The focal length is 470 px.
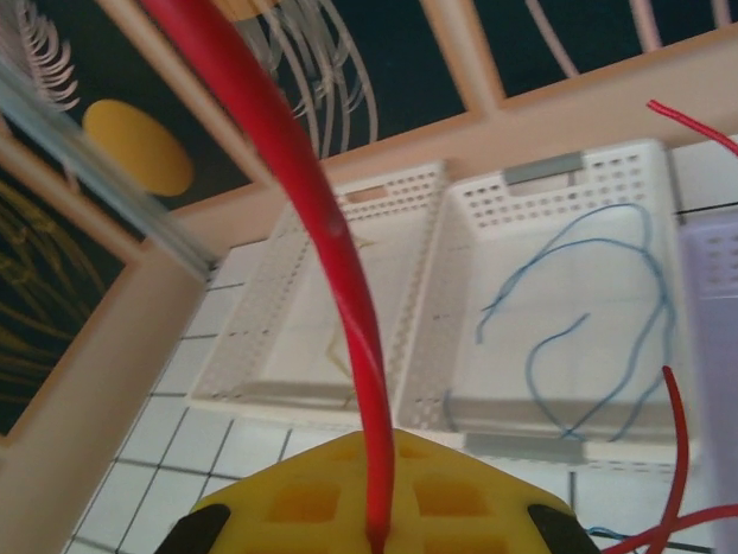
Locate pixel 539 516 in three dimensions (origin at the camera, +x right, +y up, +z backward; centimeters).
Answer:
(2.2, -3.1, -6.0)

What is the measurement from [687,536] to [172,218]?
2.716 ft

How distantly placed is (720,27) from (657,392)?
13.22 inches

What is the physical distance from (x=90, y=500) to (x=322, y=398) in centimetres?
37.6

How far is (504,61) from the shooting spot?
1.623 feet

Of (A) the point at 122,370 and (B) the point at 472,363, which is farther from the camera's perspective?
(A) the point at 122,370

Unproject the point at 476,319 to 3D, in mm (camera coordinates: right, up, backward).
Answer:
(113, -45, -492)

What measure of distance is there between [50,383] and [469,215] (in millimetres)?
634

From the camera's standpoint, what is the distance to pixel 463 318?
50.0 cm

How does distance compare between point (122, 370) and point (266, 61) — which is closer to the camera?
point (266, 61)

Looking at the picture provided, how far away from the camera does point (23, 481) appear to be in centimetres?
62.1

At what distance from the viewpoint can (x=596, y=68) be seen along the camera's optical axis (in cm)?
47.8

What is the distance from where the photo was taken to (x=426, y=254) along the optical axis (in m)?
0.48

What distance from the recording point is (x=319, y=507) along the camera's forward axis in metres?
0.07

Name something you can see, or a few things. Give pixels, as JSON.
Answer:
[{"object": "red cable", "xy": [344, 266]}]

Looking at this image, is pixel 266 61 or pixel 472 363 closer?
pixel 472 363

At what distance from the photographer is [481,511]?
0.214 feet

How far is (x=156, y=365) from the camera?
0.76 m
